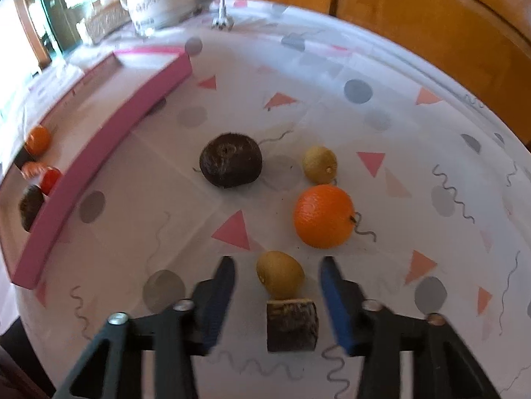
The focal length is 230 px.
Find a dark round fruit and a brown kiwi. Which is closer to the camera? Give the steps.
Dark round fruit: pixel (230, 164), depth ≈ 14.7 cm
Brown kiwi: pixel (279, 274), depth ≈ 11.8 cm
Comparison: 11.8 < 14.7
Closer: brown kiwi
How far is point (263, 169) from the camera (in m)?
0.17
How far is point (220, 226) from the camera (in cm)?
14.9
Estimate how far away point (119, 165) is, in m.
0.17
